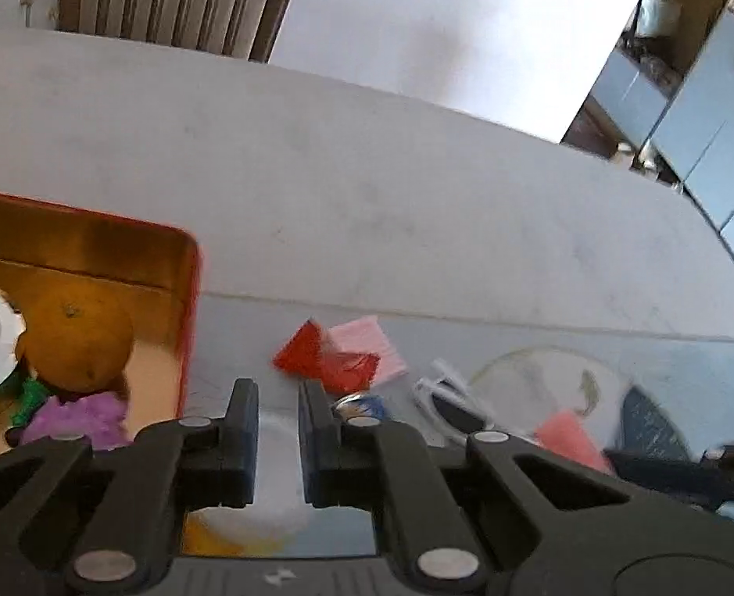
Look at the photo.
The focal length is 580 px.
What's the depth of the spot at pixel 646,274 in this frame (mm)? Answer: About 567 mm
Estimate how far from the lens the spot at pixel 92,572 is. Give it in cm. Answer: About 5.6 cm
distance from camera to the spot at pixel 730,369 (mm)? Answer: About 521 mm
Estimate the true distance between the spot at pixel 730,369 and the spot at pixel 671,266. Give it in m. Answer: About 0.138 m
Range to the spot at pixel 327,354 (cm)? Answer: About 32.9 cm
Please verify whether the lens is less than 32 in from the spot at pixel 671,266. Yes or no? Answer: Yes
